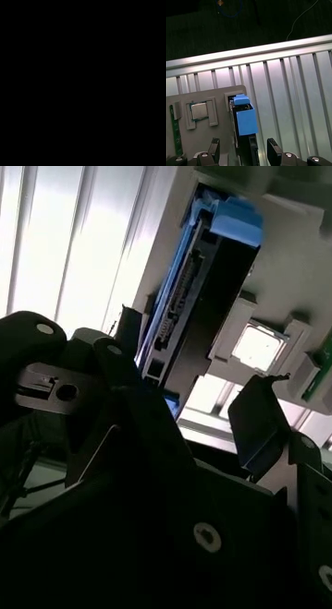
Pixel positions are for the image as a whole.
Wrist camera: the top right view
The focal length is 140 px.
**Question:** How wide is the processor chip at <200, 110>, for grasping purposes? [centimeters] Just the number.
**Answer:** 3.2

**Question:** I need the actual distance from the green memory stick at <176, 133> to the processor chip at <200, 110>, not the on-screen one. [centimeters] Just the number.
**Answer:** 6.5

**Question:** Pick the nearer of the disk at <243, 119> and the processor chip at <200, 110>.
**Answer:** disk

